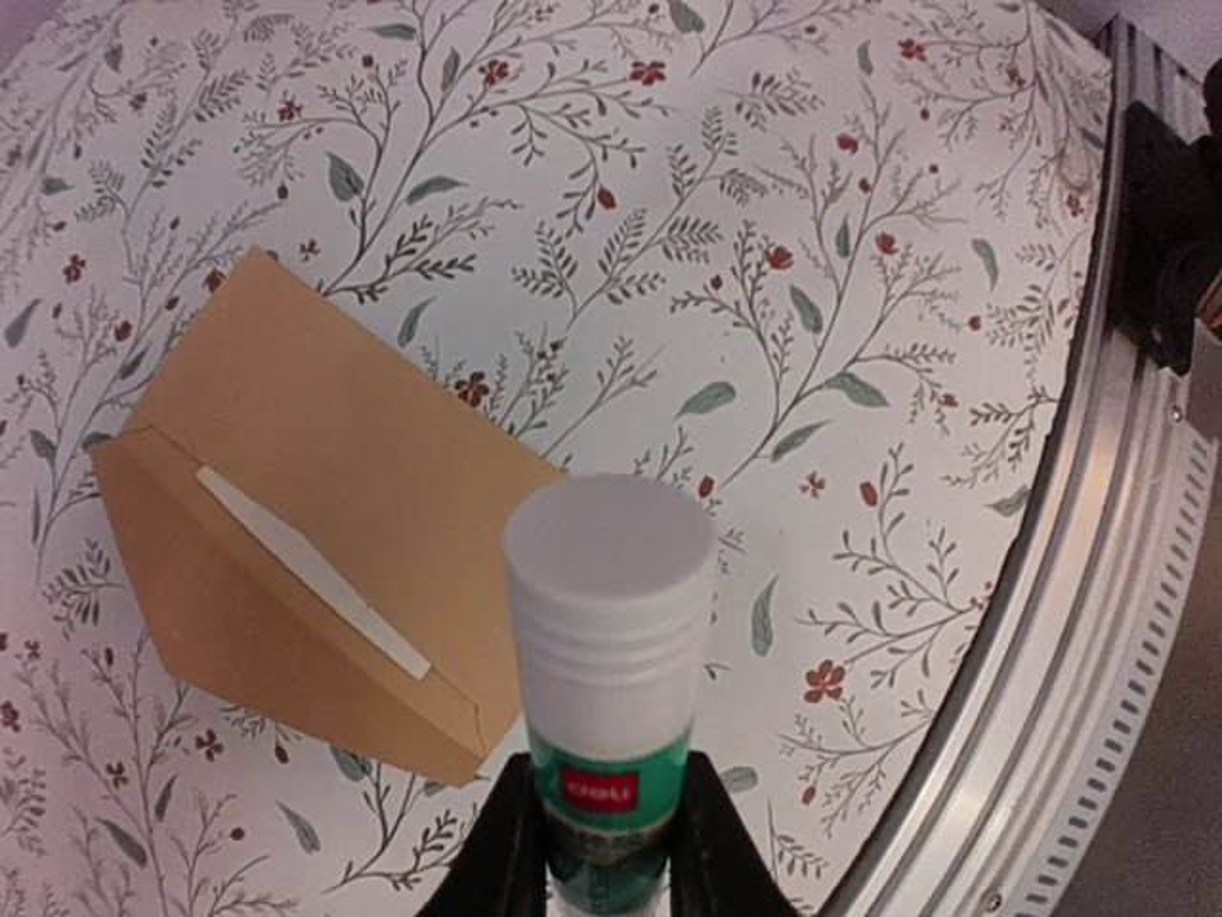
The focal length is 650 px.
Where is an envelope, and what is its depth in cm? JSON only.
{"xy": [350, 457], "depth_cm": 24.6}
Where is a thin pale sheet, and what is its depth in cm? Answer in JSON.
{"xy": [753, 256], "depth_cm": 27.0}
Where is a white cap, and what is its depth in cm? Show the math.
Pixel: (608, 553)
Opposite edges: (514, 618), (707, 618)
Span in the image = 707 − 514 = 193 px
Physical span ≈ 1.7 cm
Depth = focal length × physical span ÷ span in the image = 650 × 1.7 ÷ 193 = 5.7 cm
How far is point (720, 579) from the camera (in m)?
0.248
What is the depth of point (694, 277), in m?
0.267
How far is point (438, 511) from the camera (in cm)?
24.5
